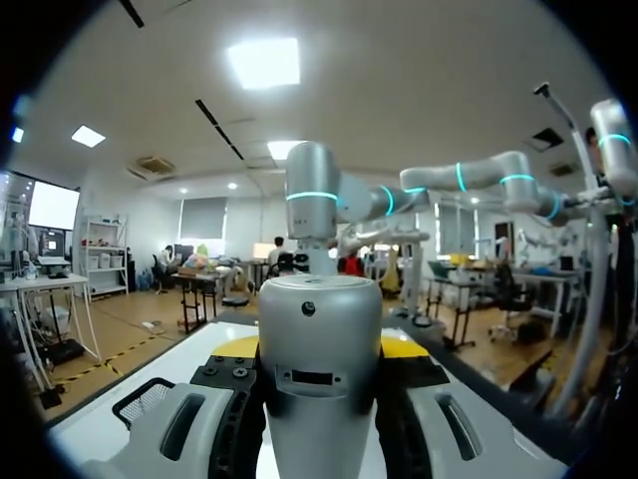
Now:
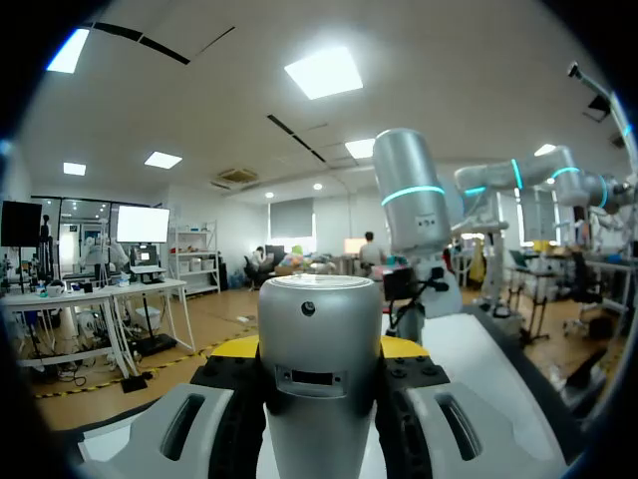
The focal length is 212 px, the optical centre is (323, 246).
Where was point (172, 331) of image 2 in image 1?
[79, 337]
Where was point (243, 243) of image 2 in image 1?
[153, 241]
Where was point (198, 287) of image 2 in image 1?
[107, 287]
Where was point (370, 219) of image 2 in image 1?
[280, 224]
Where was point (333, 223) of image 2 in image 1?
[244, 225]
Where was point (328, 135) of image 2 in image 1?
[252, 131]
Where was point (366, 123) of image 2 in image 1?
[294, 123]
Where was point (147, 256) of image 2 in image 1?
[54, 246]
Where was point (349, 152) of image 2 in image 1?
[270, 152]
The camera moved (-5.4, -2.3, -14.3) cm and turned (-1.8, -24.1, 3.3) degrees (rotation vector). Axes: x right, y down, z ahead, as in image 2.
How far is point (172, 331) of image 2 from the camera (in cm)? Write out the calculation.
Same point in image 1: (79, 337)
Lens distortion: too large to triangulate
Estimated depth ≈ 176.7 cm
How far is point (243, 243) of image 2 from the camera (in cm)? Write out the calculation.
Same point in image 1: (153, 241)
Lens distortion: too large to triangulate
Estimated depth ≈ 567.6 cm
